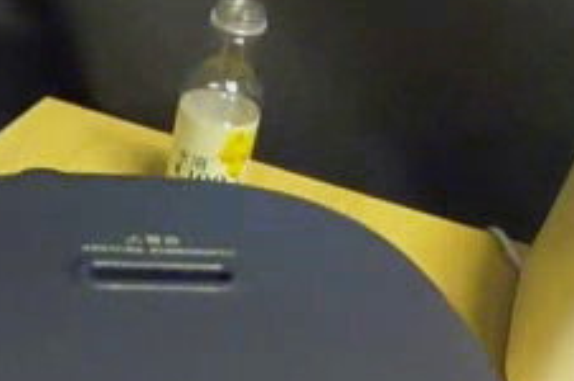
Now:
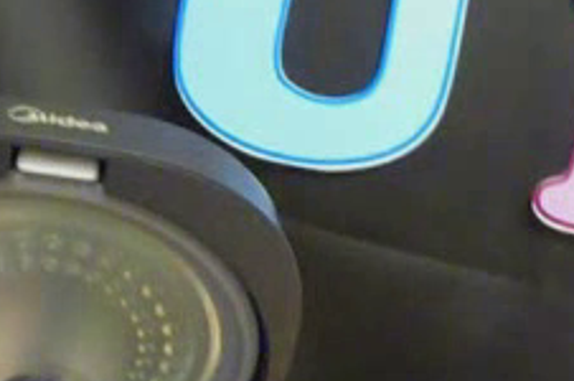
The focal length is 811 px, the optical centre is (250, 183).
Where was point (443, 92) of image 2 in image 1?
out of view
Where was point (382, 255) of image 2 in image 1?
out of view
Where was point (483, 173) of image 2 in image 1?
out of view
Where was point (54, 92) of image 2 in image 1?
out of view
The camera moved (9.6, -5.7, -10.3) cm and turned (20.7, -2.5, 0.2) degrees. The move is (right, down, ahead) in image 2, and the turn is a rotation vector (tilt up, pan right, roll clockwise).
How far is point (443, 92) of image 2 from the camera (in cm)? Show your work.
Match in image 1: out of view, so can't triangulate
Depth by eye ≈ 75.1 cm
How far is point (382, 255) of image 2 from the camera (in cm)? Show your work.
Match in image 1: out of view, so can't triangulate
Depth by eye ≈ 78.0 cm
